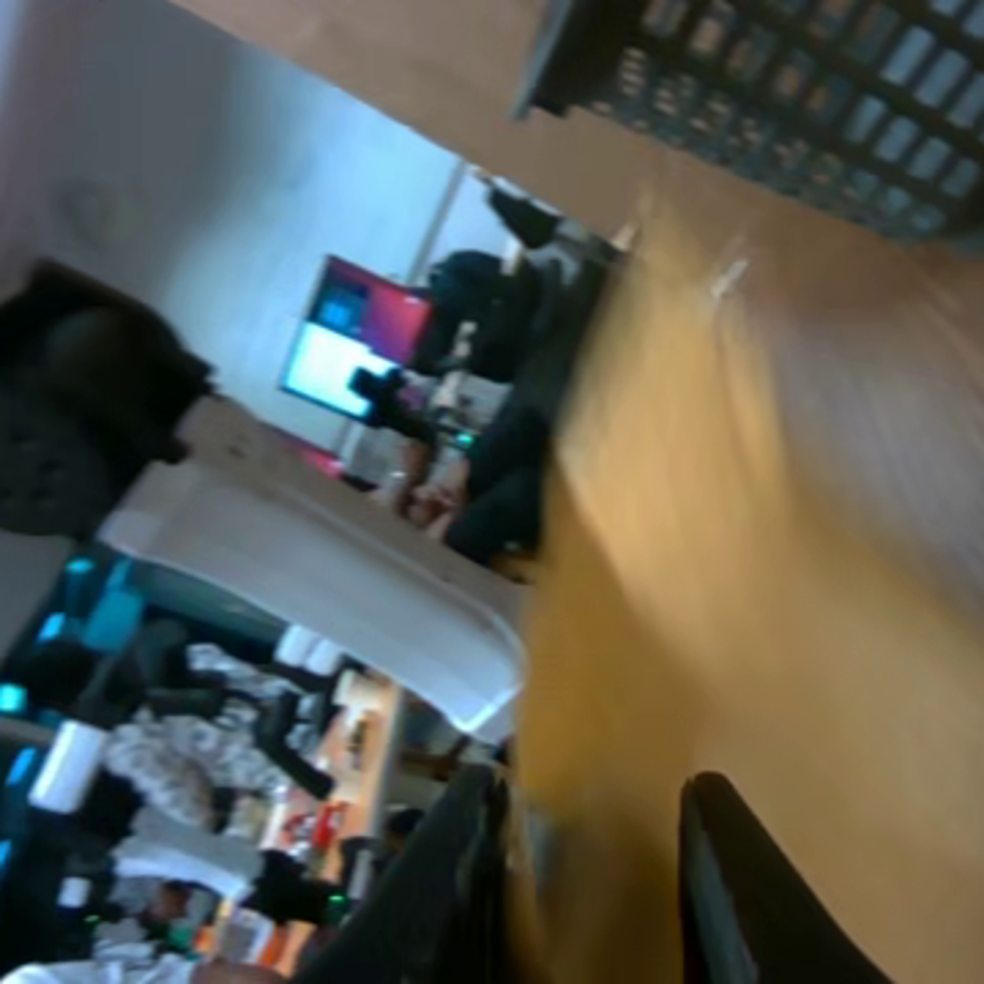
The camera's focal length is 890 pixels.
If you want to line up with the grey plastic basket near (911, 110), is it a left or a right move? right
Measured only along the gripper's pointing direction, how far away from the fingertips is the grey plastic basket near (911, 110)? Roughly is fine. 0.41 m
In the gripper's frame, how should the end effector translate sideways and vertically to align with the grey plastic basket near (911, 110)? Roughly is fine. right: 0.15 m and up: 0.06 m
